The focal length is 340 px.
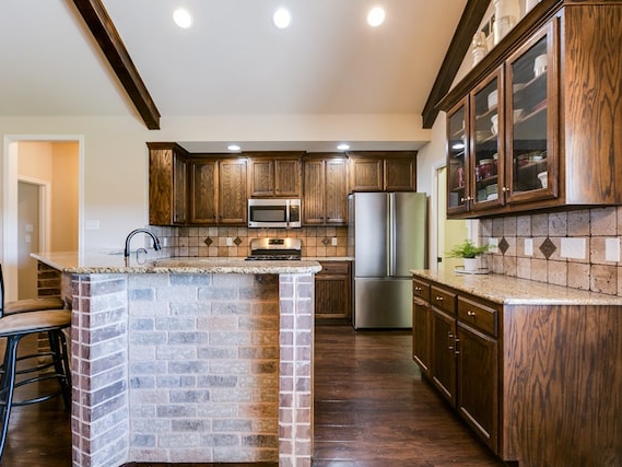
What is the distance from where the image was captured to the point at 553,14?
5.60ft

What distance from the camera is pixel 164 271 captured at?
1611mm

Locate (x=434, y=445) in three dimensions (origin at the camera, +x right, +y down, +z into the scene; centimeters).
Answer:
(70, 121, 197)

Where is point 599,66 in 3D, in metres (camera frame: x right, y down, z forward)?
(1.37, -0.80, 1.66)

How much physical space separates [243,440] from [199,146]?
11.3ft

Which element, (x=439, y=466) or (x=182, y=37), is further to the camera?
(x=182, y=37)

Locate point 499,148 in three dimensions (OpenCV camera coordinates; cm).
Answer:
(116, -53, 213)

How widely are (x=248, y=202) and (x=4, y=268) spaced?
116 inches

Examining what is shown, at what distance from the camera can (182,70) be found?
11.3 ft

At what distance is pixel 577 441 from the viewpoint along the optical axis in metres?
1.66

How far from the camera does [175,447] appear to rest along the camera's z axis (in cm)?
178

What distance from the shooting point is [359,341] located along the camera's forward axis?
3763mm

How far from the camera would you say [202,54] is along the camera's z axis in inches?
130

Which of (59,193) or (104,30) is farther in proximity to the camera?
(59,193)

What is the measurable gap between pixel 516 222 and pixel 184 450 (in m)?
2.59

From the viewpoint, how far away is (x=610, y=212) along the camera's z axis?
1766 millimetres

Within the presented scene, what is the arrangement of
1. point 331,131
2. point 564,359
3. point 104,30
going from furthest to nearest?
point 331,131
point 104,30
point 564,359

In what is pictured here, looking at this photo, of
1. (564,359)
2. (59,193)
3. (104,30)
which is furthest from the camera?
(59,193)

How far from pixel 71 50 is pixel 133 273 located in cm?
274

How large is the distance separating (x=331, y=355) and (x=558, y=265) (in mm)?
2035

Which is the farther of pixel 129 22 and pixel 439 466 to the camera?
pixel 129 22

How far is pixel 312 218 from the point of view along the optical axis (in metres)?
4.68

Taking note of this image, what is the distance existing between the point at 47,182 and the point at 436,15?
5681mm
